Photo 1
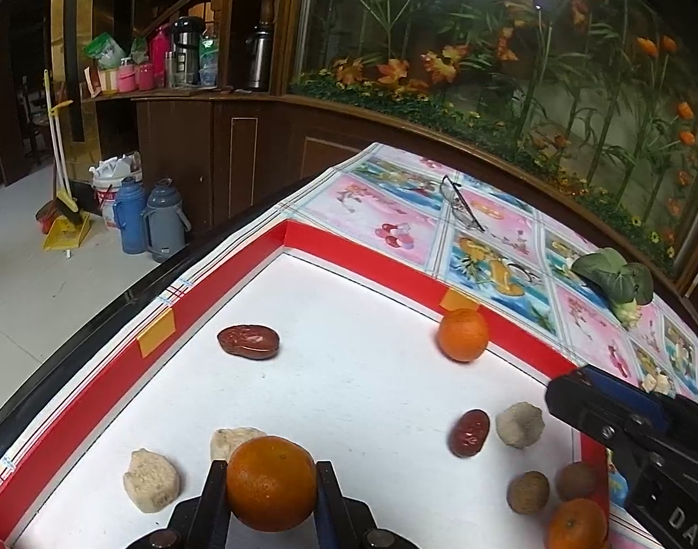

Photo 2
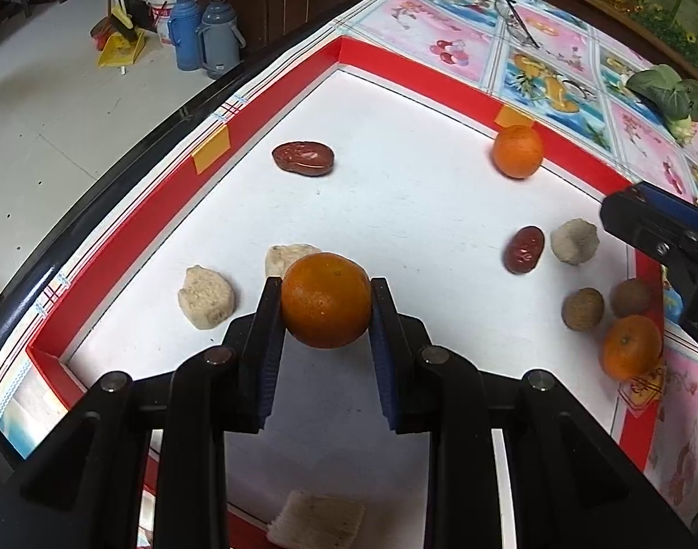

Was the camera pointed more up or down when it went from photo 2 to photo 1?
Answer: Up
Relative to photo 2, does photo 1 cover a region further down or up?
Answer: Up
